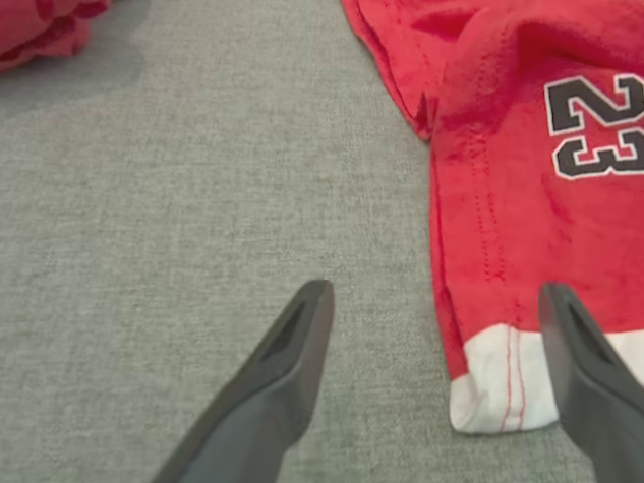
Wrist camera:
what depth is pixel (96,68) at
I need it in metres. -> 0.22 m
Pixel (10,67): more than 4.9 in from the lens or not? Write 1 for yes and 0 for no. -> 1
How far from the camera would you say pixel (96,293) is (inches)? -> 6 in
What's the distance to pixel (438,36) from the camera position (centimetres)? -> 23 cm
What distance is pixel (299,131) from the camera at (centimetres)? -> 19 cm
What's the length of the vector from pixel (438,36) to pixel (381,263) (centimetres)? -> 13 cm
